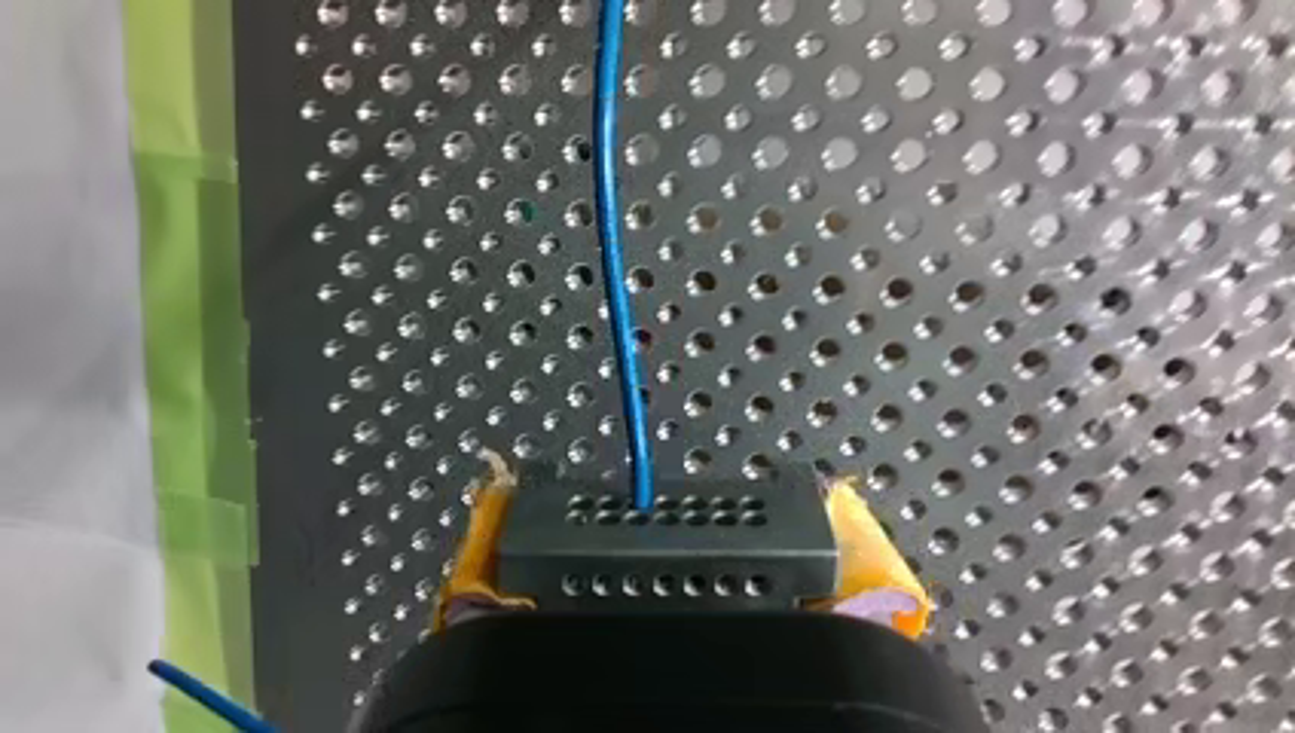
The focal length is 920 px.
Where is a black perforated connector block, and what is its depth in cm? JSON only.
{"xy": [731, 548], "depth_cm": 11.3}
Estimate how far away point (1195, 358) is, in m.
0.268
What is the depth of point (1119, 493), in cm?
28.3
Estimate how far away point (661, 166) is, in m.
0.284
